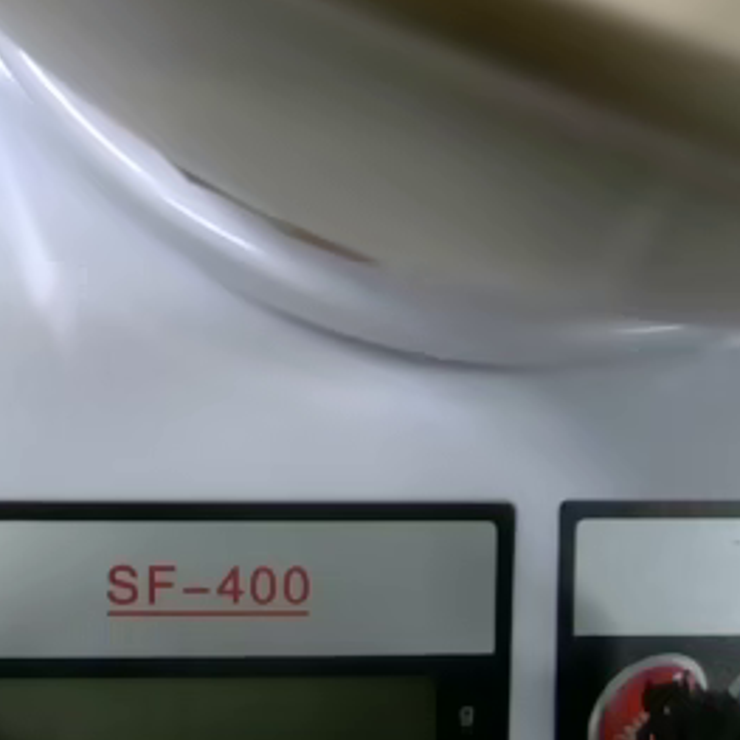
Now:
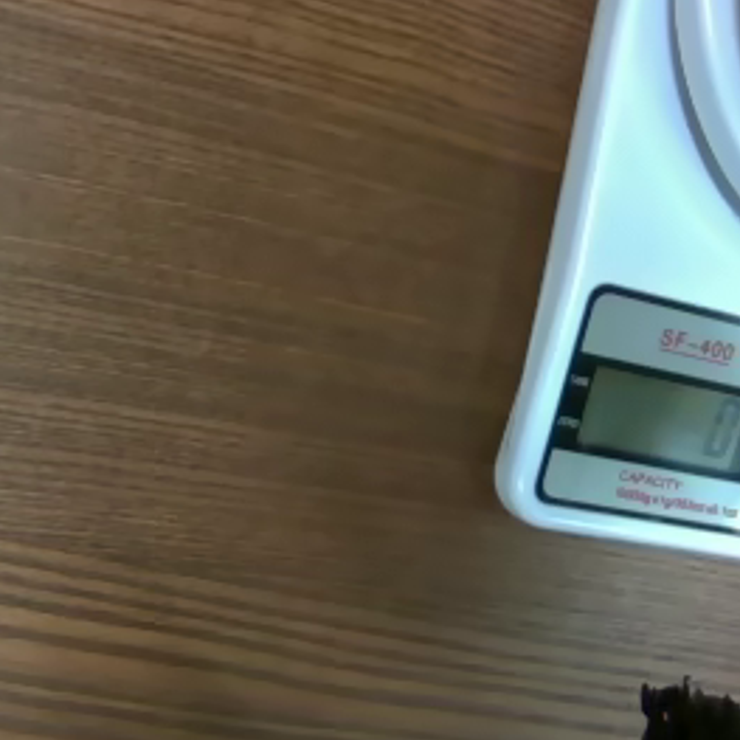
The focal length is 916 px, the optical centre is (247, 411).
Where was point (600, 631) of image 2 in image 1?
out of view
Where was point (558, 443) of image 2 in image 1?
out of view
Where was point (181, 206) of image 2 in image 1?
out of view
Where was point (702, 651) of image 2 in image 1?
out of view
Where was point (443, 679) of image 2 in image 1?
out of view
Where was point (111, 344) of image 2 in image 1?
out of view
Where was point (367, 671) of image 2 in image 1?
out of view
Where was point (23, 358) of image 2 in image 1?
out of view
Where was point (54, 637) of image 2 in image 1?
out of view
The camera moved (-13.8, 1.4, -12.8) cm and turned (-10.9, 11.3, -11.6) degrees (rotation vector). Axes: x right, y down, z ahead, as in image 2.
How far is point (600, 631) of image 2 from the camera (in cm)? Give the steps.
Match in image 1: out of view, so can't triangulate
Estimated depth ≈ 25.4 cm
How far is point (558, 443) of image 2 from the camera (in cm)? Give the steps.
Match in image 1: out of view, so can't triangulate
Estimated depth ≈ 22.4 cm
